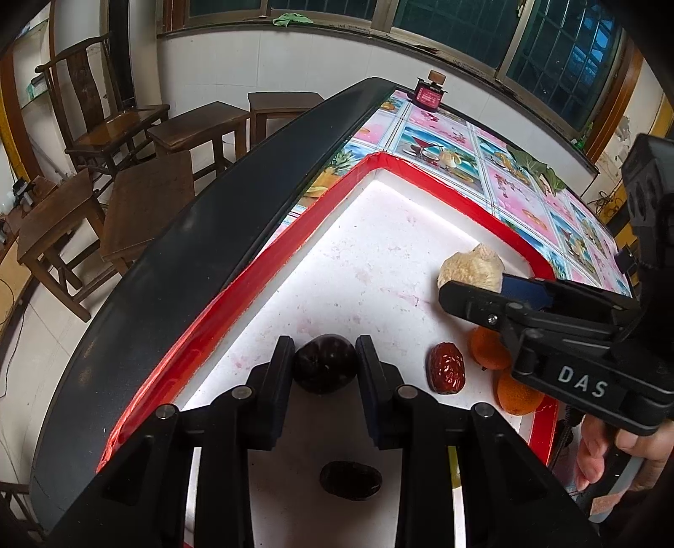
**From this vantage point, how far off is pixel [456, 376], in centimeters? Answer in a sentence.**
The distance from the camera to pixel [456, 376] is 12 centimeters.

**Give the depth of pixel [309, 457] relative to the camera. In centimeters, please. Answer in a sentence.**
Seen from the camera, pixel [309, 457] lies at a depth of 10 centimeters.

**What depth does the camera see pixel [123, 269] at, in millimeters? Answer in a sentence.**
From where the picture was taken, pixel [123, 269] is about 509 millimeters away.

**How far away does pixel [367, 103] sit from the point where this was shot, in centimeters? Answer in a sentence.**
In this image, the depth of pixel [367, 103] is roughly 37 centimeters.

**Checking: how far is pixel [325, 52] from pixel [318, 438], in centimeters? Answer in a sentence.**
The distance separating pixel [325, 52] and pixel [318, 438] is roughly 141 centimeters.

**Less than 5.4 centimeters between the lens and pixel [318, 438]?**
No.

